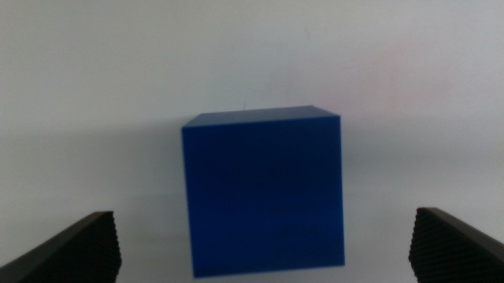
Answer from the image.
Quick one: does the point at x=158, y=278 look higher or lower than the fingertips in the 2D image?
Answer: Lower.
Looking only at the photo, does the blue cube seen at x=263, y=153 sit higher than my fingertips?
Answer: Yes.
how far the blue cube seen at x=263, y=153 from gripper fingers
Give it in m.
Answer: 0.027 meters.
